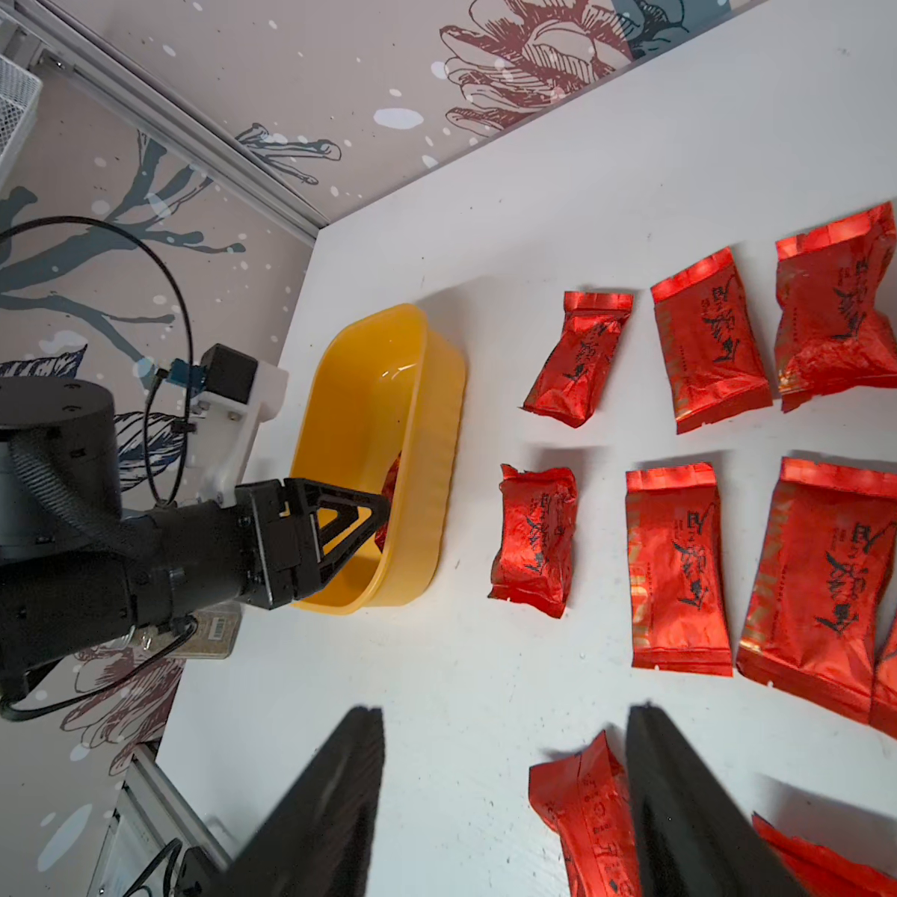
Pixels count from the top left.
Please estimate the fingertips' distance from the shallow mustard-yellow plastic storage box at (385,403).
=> ~17.6 inches
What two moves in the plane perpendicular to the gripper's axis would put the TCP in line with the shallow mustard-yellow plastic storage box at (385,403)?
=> left by 4.7 inches / down by 4.3 inches
